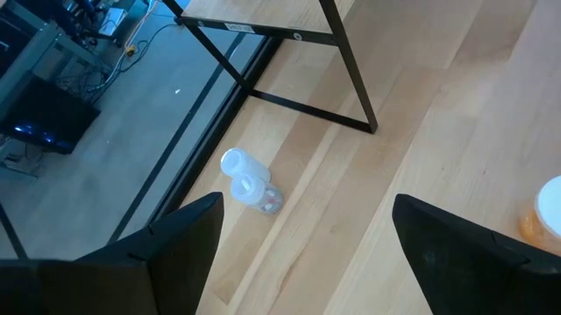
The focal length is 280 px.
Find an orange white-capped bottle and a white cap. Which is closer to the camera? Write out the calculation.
Orange white-capped bottle: at (540, 219), depth ≈ 17.6 cm
White cap: at (248, 184), depth ≈ 29.3 cm
Comparison: 17.6 < 29.3
Closer to the camera: orange white-capped bottle
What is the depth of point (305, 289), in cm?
28.4
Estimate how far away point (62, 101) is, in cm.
231.4
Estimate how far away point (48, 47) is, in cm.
235.1
